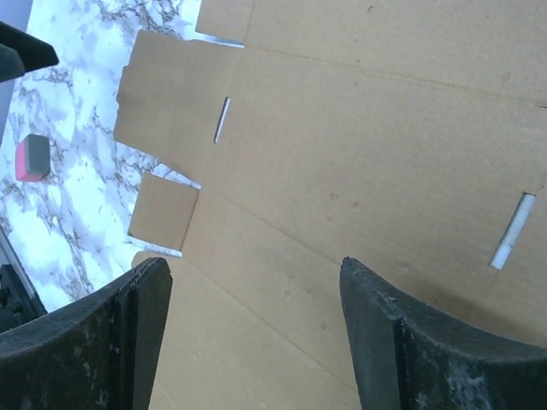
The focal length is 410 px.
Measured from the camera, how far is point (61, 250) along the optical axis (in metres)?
0.407

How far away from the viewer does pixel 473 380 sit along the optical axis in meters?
0.052

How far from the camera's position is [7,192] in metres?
0.532

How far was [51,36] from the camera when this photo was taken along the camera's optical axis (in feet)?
1.512

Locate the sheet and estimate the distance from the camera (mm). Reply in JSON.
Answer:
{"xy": [392, 128], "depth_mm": 186}

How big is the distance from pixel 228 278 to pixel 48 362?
18.1 cm

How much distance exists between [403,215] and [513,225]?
4.3cm

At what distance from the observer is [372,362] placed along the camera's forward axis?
0.103 m

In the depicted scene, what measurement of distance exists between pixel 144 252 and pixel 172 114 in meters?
0.106

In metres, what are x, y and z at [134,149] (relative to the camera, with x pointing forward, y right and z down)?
(0.328, -0.113, -0.045)

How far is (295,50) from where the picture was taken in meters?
0.226

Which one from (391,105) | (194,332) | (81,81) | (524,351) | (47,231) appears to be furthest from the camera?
(47,231)

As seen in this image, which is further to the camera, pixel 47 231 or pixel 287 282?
pixel 47 231

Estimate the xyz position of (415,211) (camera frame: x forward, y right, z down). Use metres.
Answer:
(0.176, 0.061, 0.003)

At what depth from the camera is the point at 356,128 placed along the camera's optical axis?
0.197 meters

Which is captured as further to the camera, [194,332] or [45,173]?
[45,173]

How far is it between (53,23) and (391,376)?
1.721ft

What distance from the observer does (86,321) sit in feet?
0.281
